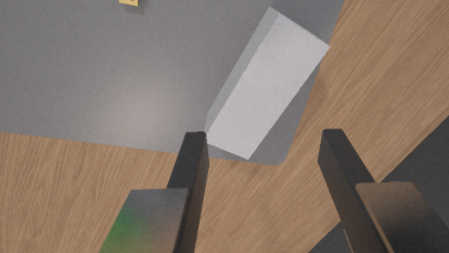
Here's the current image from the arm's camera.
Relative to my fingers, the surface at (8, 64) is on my left.
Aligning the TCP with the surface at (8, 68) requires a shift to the left.
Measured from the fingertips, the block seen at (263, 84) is 6.6 cm away.
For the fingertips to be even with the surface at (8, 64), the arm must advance 10.5 cm.
